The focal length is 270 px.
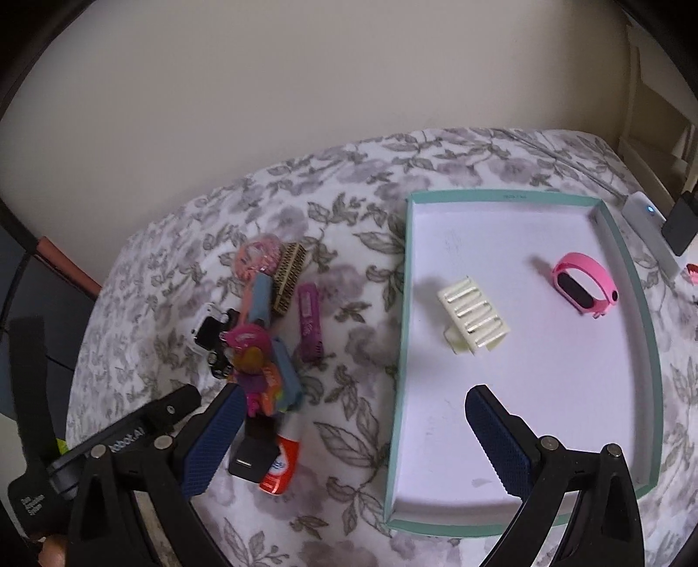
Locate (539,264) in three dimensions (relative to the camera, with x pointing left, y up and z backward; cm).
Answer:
(-17.5, 4.1, -20.7)

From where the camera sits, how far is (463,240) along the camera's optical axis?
0.24 metres

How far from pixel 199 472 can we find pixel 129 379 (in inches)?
16.46

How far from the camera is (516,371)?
0.18m

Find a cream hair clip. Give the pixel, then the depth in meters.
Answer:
(473, 321), 0.161 meters

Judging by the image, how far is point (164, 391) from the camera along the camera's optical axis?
28.0 cm

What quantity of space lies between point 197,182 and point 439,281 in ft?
1.90

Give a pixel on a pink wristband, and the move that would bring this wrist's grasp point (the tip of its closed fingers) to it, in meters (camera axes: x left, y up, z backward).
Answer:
[585, 290], offset (-0.201, 0.051, -0.040)

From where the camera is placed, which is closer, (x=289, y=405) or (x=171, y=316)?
(x=289, y=405)

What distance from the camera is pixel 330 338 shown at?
24.5 cm

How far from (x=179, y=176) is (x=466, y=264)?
63.2 cm

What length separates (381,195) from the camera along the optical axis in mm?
311

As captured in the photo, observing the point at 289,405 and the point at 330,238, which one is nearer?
the point at 289,405

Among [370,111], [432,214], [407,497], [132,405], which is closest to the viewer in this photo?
[407,497]

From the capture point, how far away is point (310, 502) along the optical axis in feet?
0.59

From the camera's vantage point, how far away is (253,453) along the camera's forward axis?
6.64 inches

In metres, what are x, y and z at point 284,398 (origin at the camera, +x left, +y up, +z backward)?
(0.058, -0.076, -0.212)

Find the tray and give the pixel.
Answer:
(635,278)

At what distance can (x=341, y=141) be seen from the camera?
40.8 centimetres

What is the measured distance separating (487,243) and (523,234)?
43mm
